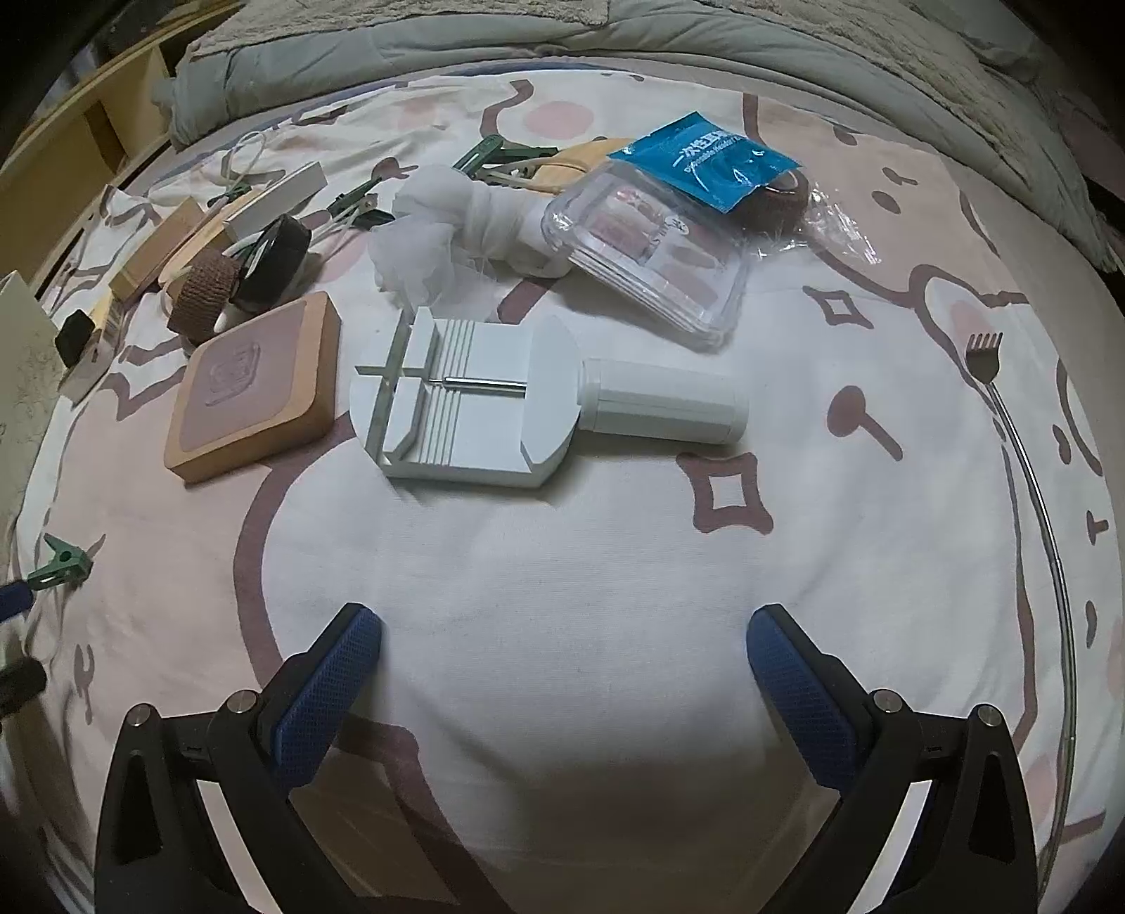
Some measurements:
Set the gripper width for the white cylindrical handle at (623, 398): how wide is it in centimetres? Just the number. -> 2
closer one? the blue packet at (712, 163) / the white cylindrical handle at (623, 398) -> white cylindrical handle
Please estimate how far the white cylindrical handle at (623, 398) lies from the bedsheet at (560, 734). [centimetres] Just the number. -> 8
